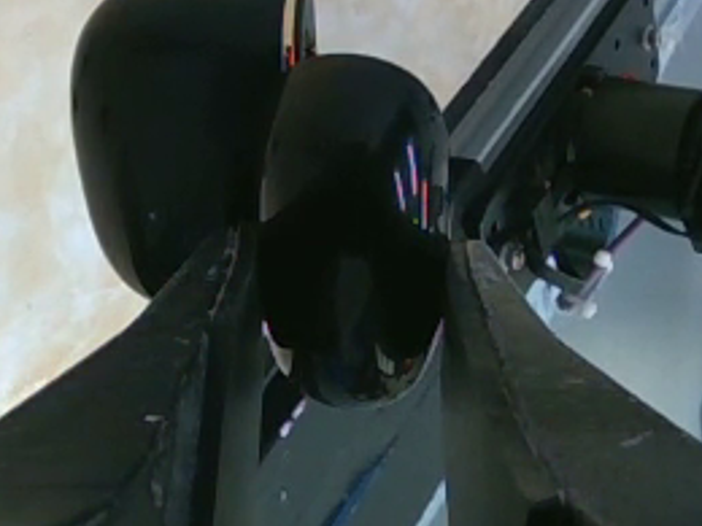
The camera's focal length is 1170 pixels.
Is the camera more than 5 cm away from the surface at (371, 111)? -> yes
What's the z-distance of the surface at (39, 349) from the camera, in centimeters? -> 31.4 cm
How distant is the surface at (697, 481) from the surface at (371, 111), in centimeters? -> 6.1 cm
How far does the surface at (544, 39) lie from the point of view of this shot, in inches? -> 20.9 in
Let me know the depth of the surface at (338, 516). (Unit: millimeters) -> 466 mm
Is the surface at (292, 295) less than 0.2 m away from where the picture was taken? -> yes
